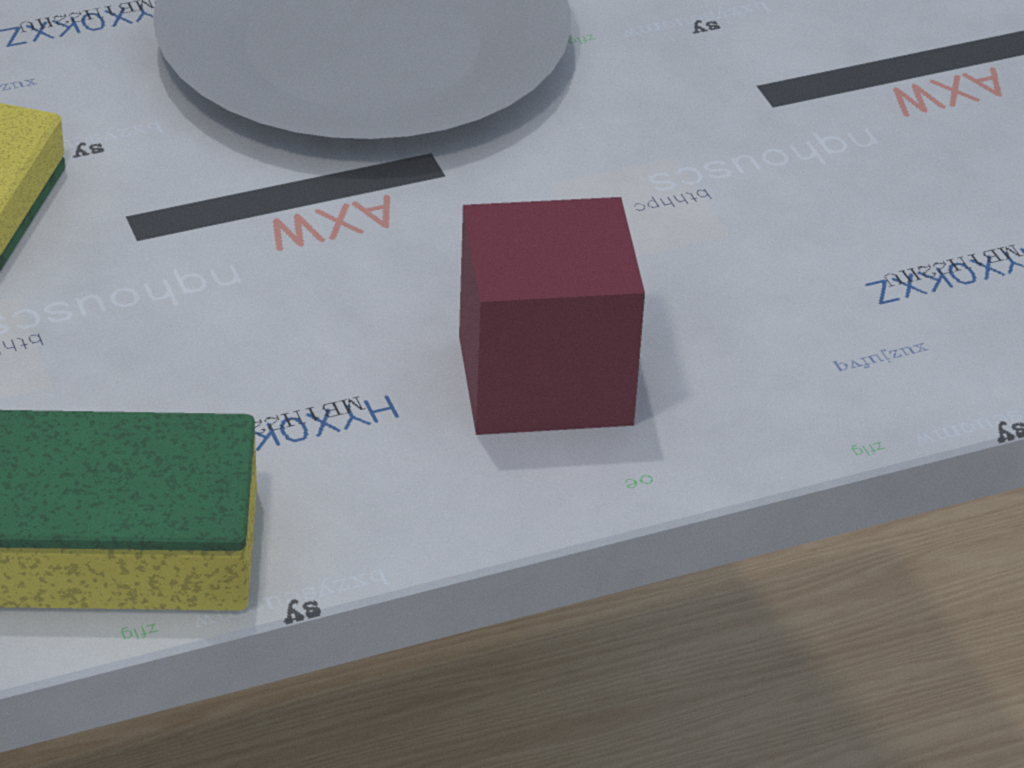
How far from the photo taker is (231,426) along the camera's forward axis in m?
1.029

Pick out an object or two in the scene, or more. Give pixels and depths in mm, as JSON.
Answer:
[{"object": "block", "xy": [550, 315], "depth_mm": 1049}]

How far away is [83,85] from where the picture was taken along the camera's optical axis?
4.065ft

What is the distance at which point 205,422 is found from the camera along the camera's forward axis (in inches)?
40.55

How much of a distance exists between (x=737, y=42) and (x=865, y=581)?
2.840 feet

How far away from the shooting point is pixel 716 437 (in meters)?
1.086

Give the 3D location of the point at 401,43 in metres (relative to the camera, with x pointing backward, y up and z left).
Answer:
(-1.263, 0.147, 0.048)

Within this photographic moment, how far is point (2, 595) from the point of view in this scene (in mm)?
1002

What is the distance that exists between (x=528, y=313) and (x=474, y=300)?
2.4 cm

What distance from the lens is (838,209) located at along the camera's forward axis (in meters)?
1.193

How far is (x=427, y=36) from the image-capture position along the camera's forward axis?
1.268 meters

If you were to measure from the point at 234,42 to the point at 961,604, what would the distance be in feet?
3.182

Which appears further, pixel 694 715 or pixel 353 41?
pixel 694 715

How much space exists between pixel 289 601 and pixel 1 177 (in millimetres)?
237

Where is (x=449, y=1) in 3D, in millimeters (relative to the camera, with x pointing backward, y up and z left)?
(-1289, 169, 28)

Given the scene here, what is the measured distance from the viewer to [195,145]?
3.970ft

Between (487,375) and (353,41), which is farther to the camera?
(353,41)

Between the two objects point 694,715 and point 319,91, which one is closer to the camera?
point 319,91
